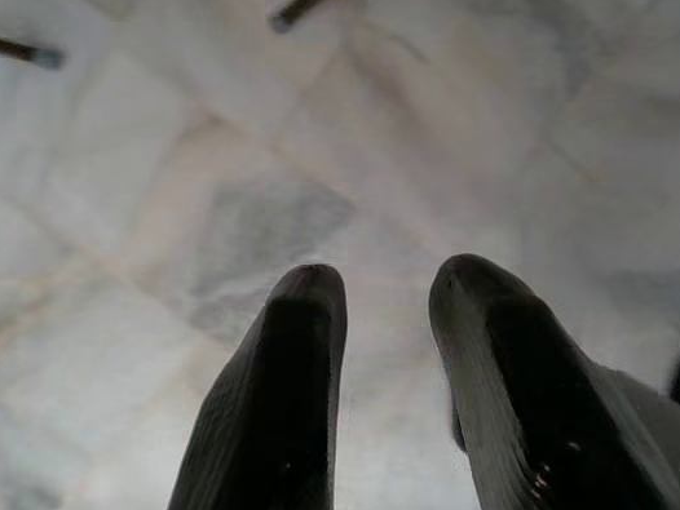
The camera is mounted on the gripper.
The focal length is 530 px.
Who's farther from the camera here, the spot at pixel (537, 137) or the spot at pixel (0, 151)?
It would be the spot at pixel (0, 151).

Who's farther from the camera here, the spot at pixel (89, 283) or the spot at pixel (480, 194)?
It would be the spot at pixel (89, 283).

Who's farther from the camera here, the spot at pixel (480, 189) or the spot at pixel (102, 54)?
It would be the spot at pixel (102, 54).

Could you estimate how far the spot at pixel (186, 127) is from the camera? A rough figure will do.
Depth: 0.73 m.

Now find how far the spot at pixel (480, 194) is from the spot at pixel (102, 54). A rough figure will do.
Around 0.62 m, point to point.

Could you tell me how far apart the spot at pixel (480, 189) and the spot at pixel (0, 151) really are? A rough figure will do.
Around 0.73 m, point to point.

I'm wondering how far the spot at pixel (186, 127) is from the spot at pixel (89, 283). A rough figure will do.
Best guess: 0.26 m.

